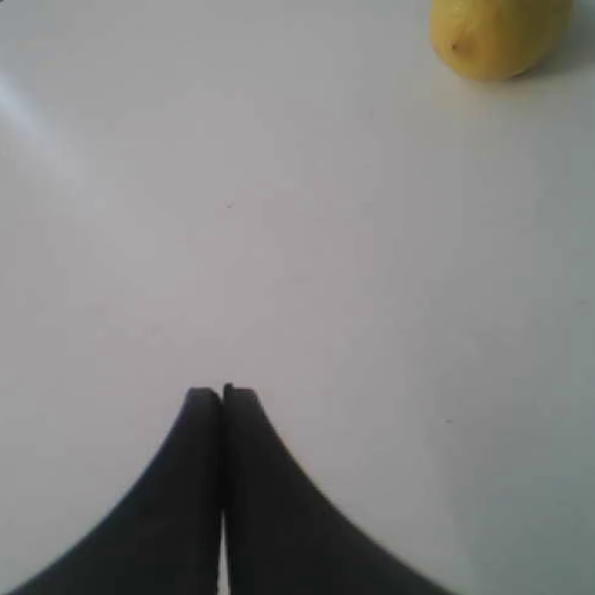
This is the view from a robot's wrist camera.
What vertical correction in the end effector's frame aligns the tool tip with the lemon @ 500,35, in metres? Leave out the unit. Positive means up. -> 0.073
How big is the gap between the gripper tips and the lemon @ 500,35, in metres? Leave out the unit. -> 0.224
